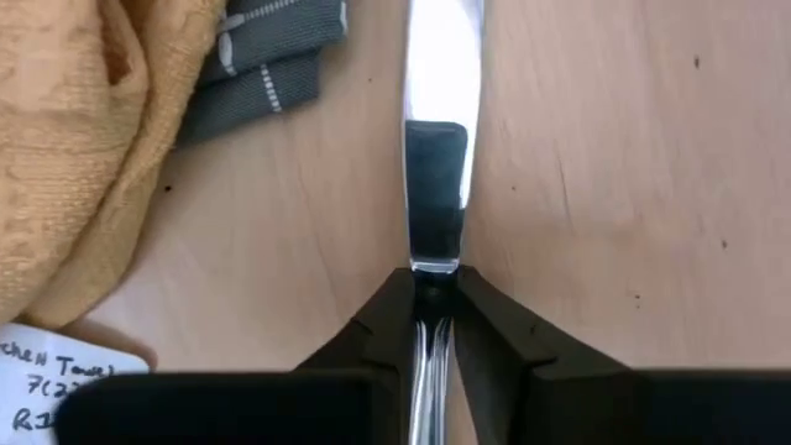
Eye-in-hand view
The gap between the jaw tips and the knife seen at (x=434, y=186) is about 1 in.
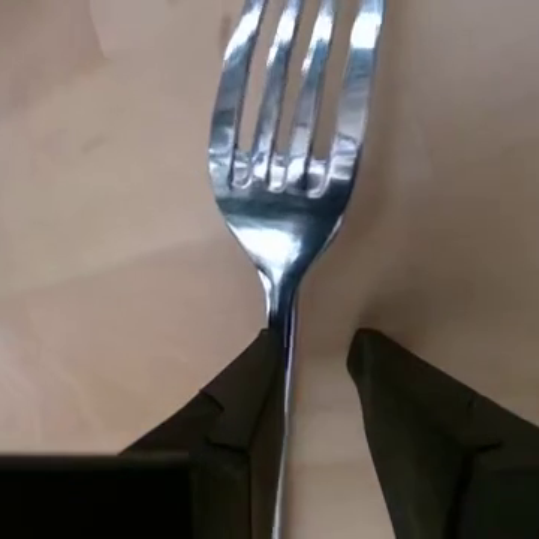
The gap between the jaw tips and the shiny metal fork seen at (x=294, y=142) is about 2 in.
